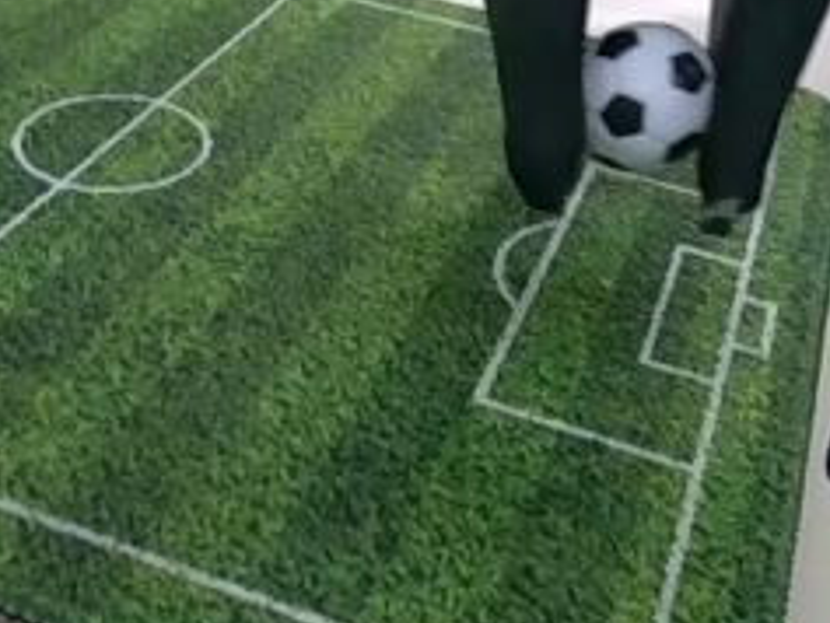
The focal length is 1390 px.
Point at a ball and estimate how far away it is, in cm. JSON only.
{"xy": [649, 92], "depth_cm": 22.3}
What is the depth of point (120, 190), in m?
0.24
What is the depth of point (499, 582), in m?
0.17
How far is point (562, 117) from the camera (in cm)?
22.6
